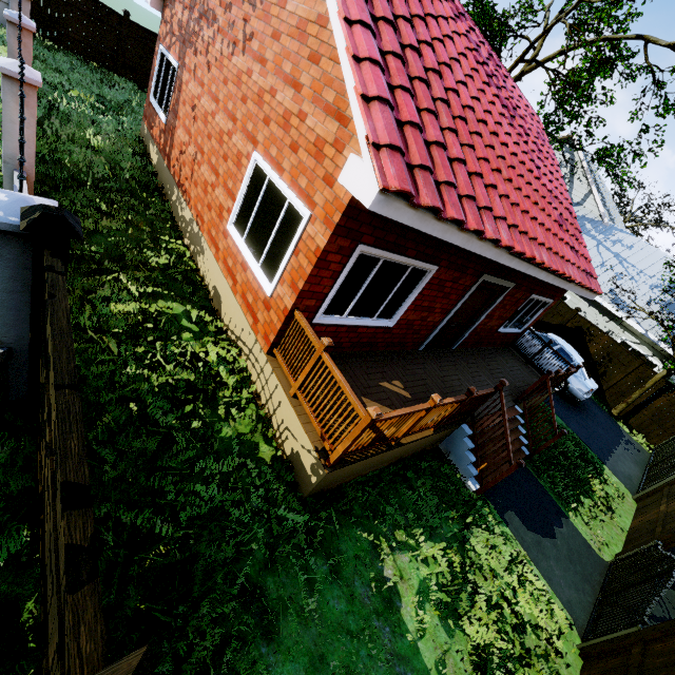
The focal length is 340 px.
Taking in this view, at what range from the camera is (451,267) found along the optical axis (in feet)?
20.0

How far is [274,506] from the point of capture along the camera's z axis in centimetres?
417

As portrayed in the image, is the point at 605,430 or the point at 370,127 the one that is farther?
the point at 605,430

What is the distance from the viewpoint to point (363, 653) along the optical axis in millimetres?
3562

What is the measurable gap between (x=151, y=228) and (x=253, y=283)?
3.65 m

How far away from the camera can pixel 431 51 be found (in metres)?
4.95

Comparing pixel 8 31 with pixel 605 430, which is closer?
pixel 8 31

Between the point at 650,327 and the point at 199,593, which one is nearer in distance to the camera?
the point at 199,593

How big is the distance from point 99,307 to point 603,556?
35.3 ft

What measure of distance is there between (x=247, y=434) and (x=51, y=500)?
9.68 feet

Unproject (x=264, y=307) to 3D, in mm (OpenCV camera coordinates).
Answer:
(-1129, -463, 5199)

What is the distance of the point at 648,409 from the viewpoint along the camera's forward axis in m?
14.6

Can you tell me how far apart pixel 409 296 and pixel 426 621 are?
15.3ft

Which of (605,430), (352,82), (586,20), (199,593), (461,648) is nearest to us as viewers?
(199,593)

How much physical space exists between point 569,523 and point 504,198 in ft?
22.8

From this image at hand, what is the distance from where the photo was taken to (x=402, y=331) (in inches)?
274

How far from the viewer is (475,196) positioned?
450cm

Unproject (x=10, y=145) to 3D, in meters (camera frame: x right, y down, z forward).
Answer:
(-4.70, -2.76, 4.85)

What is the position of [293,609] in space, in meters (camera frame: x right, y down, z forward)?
(-0.46, 2.84, 3.54)

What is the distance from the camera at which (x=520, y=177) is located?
688cm

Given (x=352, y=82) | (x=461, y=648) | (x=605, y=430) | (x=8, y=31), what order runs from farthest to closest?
1. (x=605, y=430)
2. (x=8, y=31)
3. (x=461, y=648)
4. (x=352, y=82)

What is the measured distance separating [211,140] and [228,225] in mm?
2044

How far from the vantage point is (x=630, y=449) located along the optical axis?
12.9 meters
